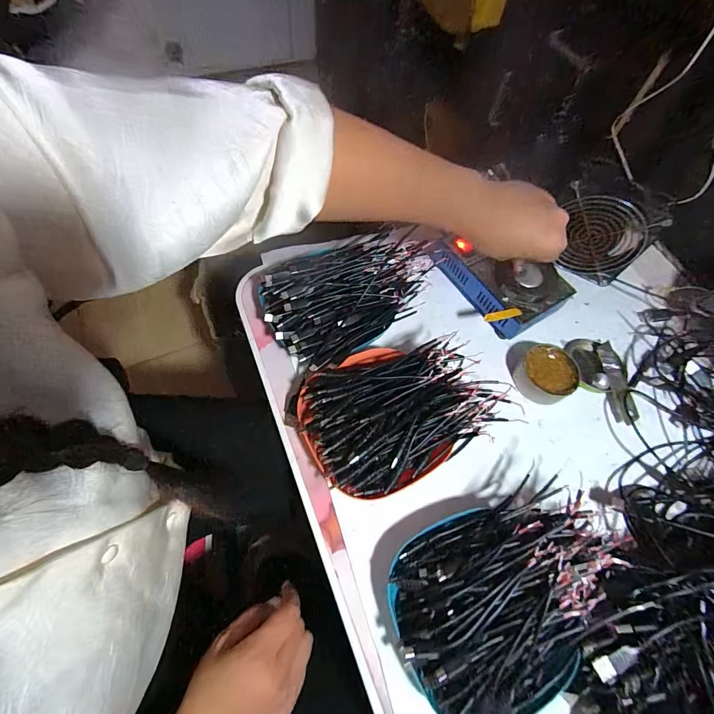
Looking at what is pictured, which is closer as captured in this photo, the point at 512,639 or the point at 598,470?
the point at 512,639

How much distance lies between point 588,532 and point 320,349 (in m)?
0.287

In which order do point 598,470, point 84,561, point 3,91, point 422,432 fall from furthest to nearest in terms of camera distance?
point 598,470, point 422,432, point 84,561, point 3,91

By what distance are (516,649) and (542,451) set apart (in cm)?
18.5

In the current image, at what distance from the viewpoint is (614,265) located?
0.486 metres

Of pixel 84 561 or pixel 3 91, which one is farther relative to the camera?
pixel 84 561

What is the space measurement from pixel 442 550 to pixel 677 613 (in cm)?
17.8

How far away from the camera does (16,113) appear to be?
18.0cm

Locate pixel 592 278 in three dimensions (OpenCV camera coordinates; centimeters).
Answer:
(31.4, -10.4, 51.1)

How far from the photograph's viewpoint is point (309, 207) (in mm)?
284

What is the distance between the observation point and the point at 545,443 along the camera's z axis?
40.9 cm

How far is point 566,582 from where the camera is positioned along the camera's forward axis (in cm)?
29.4

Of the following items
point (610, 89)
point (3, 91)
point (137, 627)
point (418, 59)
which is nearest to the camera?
point (3, 91)

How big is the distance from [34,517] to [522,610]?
0.332 m

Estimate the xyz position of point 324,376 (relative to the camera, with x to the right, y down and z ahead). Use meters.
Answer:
(-0.031, 0.019, 0.369)

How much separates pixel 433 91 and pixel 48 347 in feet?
2.851

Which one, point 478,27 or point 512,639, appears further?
point 478,27

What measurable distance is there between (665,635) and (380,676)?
22.1 centimetres

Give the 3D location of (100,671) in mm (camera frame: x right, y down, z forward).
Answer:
(-156, 191, 233)

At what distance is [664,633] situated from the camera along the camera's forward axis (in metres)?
0.288

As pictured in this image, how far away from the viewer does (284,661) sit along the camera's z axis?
0.323 metres

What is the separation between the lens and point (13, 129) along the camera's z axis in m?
0.180

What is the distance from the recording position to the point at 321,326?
0.400 meters
